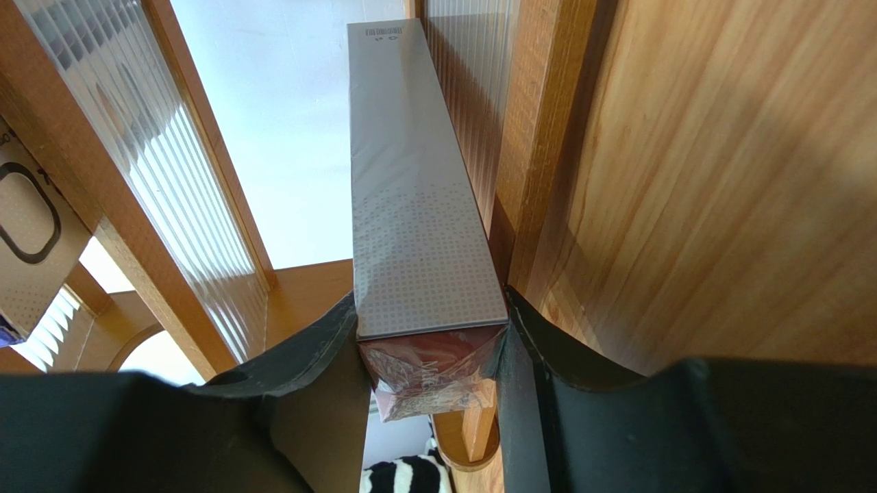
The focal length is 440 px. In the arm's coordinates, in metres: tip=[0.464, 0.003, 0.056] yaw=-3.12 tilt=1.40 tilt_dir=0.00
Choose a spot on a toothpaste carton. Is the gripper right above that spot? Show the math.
Toothpaste carton: at (417, 226)
Going straight down, the gripper lands at: (551, 277)
Error right in the picture ≈ -0.006 m
Error up in the picture ≈ 0.028 m
Picture right, in the arm's axes = (cos(yaw), sin(yaw)) = (cos(-3.12), sin(-3.12)) = (-1.000, -0.022)
Picture up, in the arm's axes = (-sin(yaw), cos(yaw)) = (0.022, -1.000)
Move = error right · picture right + error up · picture up = -0.006 · (-1.000, -0.022) + 0.028 · (0.022, -1.000) = (0.007, -0.028) m
Target = tip + move = (0.464, 0.003) + (0.007, -0.028) = (0.471, -0.025) m
Length of the move = √(0.007² + (-0.028)²) = 0.029 m
Lined up (within 0.02 m)? 0.029 ≥ 0.02, so no
